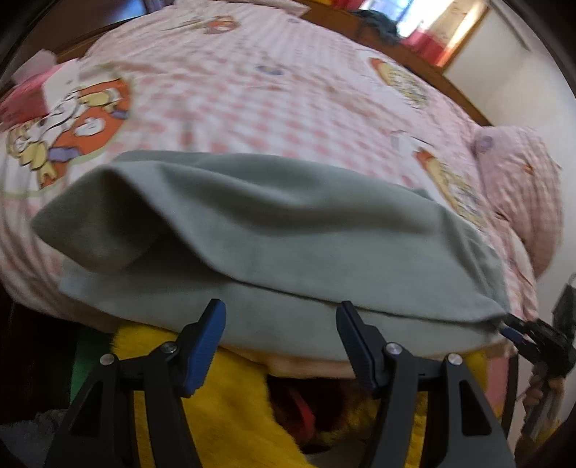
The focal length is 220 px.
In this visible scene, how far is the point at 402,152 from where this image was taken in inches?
14.28

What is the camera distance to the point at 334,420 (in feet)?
0.943

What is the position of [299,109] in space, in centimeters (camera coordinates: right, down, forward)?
(1.9, -18.7, 29.8)

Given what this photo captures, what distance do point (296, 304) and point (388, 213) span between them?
125 mm

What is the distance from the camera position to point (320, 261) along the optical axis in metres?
0.179

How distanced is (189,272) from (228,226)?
4.3 centimetres

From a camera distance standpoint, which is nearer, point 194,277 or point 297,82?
point 194,277

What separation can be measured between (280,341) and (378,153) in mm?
304

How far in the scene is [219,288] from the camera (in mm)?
146

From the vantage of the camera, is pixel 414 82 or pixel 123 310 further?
pixel 414 82

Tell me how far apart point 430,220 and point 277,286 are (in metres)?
0.211

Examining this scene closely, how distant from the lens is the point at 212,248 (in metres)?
0.147

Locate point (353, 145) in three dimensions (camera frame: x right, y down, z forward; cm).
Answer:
(9.6, -12.9, 29.6)

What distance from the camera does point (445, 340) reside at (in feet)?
0.653

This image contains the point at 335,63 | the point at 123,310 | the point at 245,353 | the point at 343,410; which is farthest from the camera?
the point at 335,63

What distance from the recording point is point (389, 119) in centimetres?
43.0

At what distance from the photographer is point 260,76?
1.073 feet
